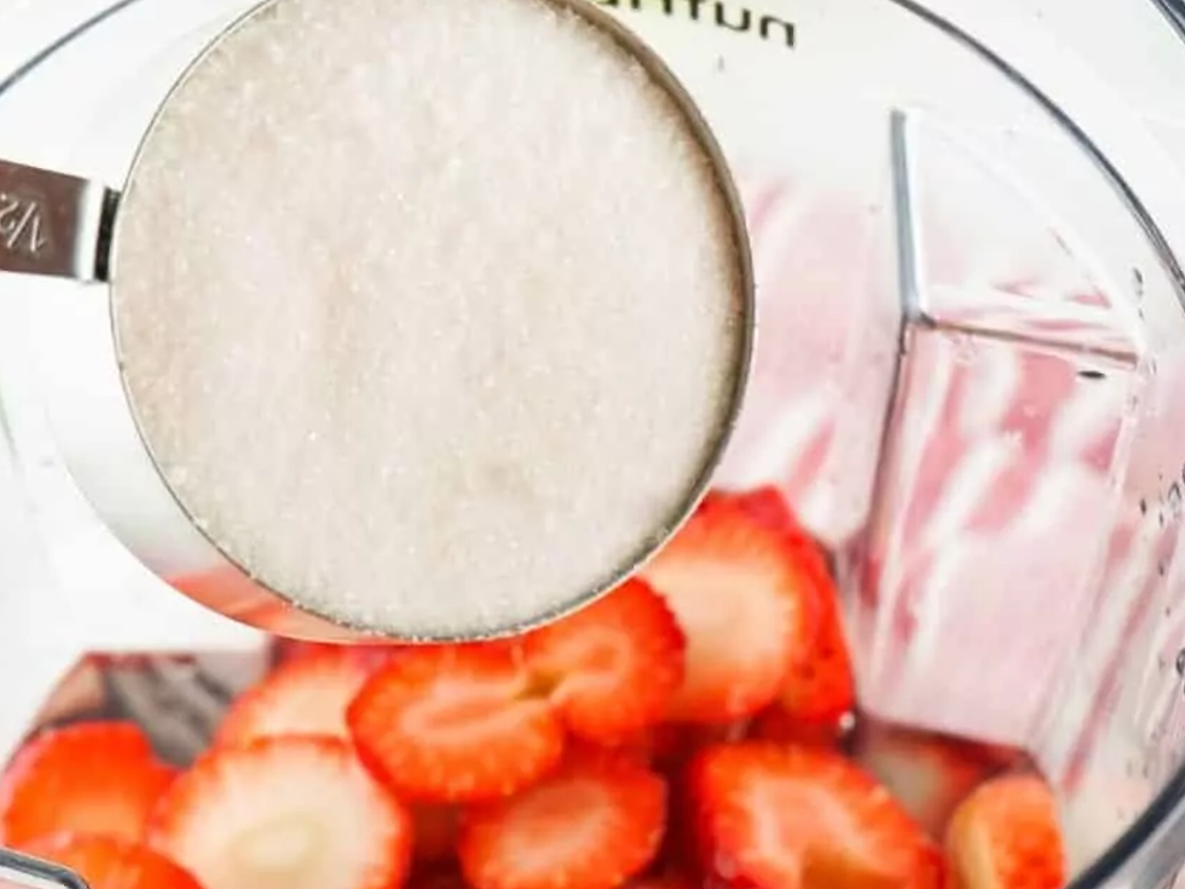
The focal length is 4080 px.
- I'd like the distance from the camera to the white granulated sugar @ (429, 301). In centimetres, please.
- 47.4 centimetres
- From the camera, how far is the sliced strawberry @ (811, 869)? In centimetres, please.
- 51.8 centimetres
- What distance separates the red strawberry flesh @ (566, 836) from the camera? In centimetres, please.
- 52.1 centimetres
